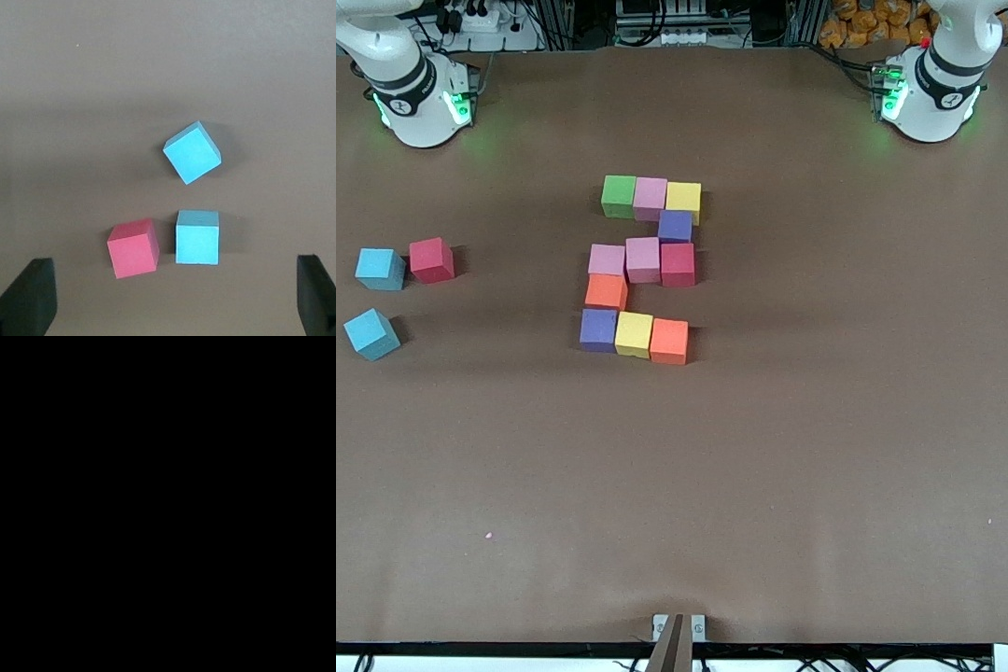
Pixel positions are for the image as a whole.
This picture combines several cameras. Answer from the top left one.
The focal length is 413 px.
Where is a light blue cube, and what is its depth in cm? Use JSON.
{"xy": [198, 237], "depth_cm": 59.2}
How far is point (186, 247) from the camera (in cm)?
59.4
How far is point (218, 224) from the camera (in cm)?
60.2
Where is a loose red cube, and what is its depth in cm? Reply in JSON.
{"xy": [133, 248], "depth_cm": 59.2}
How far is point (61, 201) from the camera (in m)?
0.642
